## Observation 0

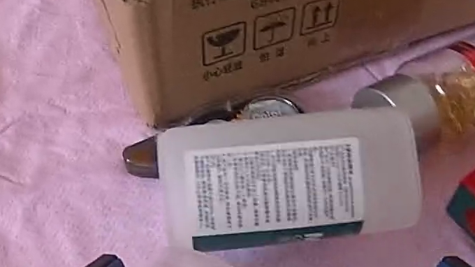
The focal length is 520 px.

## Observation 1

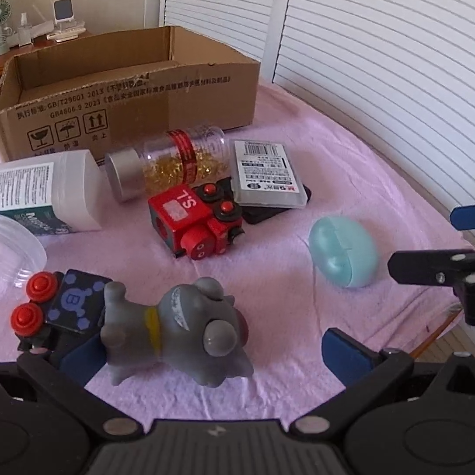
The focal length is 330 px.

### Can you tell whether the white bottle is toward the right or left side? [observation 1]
left

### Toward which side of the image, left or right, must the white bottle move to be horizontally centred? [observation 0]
left

